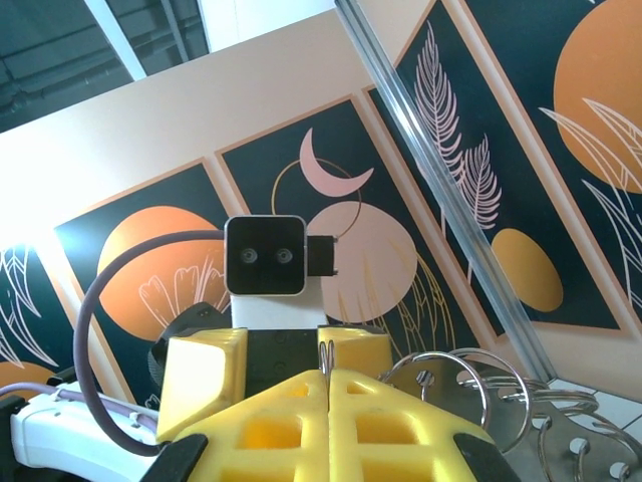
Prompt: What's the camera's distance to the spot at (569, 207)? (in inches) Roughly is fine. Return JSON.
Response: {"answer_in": 24}

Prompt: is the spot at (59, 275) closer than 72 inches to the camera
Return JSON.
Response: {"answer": true}

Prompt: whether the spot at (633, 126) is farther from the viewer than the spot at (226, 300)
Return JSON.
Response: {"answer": false}

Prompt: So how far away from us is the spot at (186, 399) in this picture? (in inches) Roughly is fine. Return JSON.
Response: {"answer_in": 5}

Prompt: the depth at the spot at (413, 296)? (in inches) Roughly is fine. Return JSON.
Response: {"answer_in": 33}

